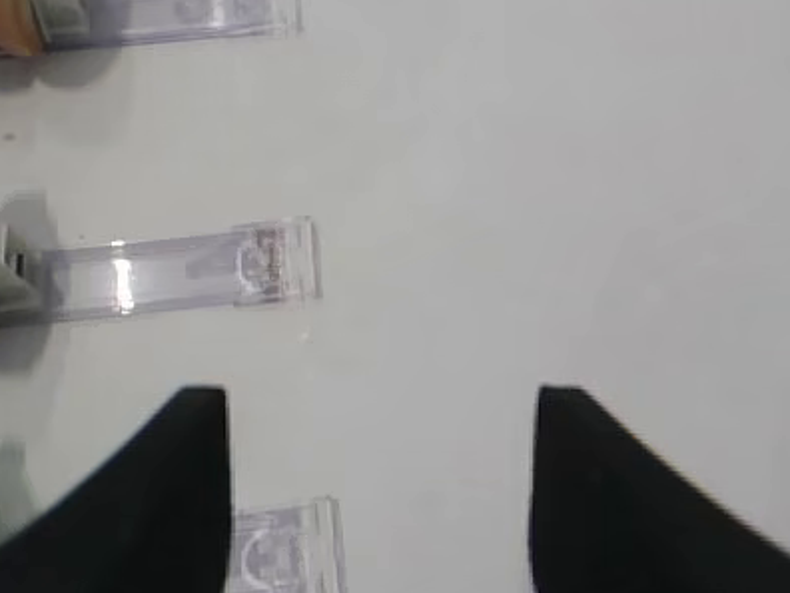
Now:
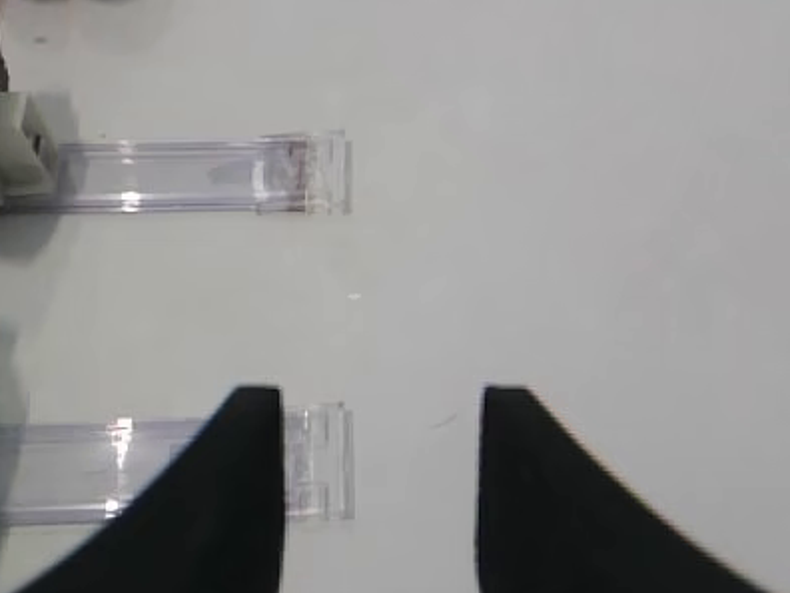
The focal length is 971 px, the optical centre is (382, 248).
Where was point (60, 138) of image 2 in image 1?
[41, 247]
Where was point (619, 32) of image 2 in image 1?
[563, 81]
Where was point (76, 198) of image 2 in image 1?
[63, 308]
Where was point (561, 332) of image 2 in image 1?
[524, 403]
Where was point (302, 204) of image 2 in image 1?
[276, 294]
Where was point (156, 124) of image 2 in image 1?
[130, 220]
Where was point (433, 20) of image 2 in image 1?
[385, 83]
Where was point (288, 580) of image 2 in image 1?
out of view
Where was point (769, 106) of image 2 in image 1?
[707, 150]
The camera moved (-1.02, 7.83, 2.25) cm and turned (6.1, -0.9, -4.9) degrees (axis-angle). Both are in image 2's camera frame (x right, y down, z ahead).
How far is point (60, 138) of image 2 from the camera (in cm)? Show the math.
In image 1: (41, 247)
Lens distortion: small
With the camera's turn undone = (41, 247) rotated by (-6.1, 0.9, 4.9) degrees = (54, 322)
Disparity in y = 322 − 138 = 184 px
Pixels from centre = 322 − 248 = 74 px
Depth = (focal length × move down − pixels from centre × move ahead) ÷ disparity = (971 × 7.83 − 74 × 2.25) ÷ 184 = (7602.93 − 166.5) ÷ 184 = 7436.43 ÷ 184 = 40.4 cm
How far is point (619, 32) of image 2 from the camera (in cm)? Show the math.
In image 1: (563, 81)
Lens distortion: small
With the camera's turn undone = (563, 81) rotated by (-6.1, 0.9, 4.9) degrees = (586, 202)
Disparity in y = 202 − 32 = 170 px
Pixels from centre = 202 − 248 = -46 px
Depth = (focal length × move down − pixels from centre × move ahead) ÷ disparity = (971 × 7.83 − (-46) × 2.25) ÷ 170 = (7602.93 − (-103.5)) ÷ 170 = 7706.43 ÷ 170 = 45.3 cm
